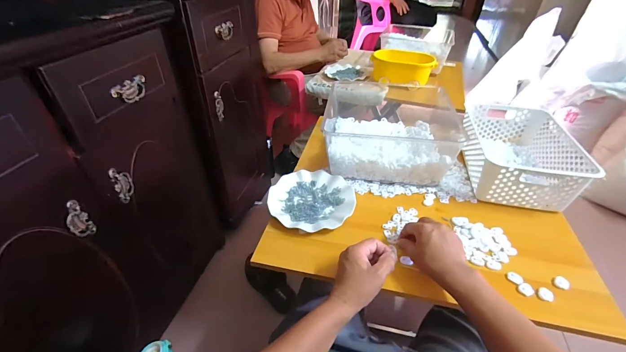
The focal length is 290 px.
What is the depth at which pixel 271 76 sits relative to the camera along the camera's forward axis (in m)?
1.317

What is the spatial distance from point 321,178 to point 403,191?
190 millimetres

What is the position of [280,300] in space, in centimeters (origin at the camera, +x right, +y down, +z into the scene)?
(-10.8, 41.2, 97.7)

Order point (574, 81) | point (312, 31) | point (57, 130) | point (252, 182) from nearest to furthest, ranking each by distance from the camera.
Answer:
1. point (57, 130)
2. point (252, 182)
3. point (312, 31)
4. point (574, 81)

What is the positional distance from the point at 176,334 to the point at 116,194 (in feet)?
1.632

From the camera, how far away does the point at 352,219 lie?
1.978 feet

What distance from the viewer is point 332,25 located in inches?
104.34

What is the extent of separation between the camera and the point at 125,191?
65.7 cm

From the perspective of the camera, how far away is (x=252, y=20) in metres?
1.004

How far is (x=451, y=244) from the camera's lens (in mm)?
465

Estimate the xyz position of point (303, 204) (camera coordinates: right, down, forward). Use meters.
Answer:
(-0.021, 0.060, 0.631)

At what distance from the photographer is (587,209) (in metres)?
1.361

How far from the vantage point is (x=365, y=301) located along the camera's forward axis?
1.376 ft

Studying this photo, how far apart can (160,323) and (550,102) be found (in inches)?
87.74

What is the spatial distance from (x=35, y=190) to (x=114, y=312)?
401 millimetres

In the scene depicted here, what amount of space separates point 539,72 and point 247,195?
1.982 meters

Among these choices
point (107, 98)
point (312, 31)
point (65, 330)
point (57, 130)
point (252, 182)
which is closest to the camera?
point (57, 130)

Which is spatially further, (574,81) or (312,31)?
(574,81)

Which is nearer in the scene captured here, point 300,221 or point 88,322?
point 300,221

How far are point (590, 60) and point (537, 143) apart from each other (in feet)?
4.436

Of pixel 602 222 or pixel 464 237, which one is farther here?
pixel 602 222

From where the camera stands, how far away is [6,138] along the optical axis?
430mm

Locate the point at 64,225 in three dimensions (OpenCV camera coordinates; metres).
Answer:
(-0.448, 0.089, 0.530)
